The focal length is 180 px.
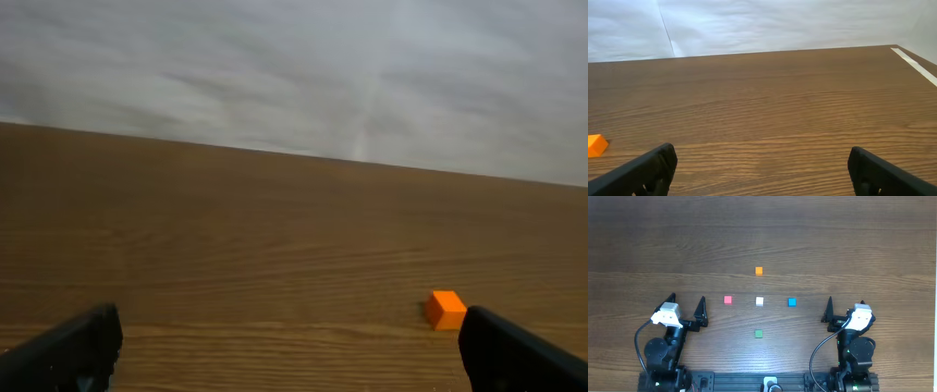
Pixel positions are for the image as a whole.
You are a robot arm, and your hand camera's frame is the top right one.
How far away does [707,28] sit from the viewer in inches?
22.10

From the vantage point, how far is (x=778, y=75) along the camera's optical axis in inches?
19.40

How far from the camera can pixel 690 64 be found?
559 mm

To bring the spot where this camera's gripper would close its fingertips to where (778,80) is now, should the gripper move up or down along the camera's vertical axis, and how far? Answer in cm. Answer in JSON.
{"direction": "up", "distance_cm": 8.1}

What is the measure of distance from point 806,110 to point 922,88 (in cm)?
30.7

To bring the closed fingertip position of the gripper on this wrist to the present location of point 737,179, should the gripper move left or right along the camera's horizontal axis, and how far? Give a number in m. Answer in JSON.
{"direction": "left", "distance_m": 0.035}

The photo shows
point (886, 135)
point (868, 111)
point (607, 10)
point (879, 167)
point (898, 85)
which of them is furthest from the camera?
point (607, 10)

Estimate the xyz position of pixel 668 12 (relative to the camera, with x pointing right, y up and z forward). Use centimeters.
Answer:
(-27.3, 25.9, 52.3)

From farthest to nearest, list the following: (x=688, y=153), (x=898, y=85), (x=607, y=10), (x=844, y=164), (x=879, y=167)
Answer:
(x=607, y=10) > (x=898, y=85) > (x=688, y=153) > (x=844, y=164) > (x=879, y=167)

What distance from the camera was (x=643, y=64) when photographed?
1.855 ft

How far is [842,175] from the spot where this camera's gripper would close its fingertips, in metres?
0.216

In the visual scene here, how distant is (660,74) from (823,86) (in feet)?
1.493

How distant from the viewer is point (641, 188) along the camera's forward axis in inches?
2.81

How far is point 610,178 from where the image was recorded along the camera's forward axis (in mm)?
64

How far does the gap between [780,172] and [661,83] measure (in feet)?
1.293

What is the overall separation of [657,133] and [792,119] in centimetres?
25.9

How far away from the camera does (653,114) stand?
0.377 meters

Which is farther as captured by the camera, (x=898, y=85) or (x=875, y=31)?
(x=875, y=31)

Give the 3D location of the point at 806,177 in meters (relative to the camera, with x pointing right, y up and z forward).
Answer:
(0.066, -0.113, 0.260)

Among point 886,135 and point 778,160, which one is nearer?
point 778,160

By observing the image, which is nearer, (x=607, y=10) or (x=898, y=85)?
(x=898, y=85)

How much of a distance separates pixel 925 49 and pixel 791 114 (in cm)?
68.4

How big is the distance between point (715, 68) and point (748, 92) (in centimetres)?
16.5

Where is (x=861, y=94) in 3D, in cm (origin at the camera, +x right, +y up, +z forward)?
(23.4, 1.1, 41.6)

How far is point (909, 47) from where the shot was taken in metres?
0.673

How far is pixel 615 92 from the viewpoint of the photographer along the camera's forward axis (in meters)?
0.448

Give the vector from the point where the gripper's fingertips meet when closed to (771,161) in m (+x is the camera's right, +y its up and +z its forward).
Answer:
(0.015, -0.067, 0.181)
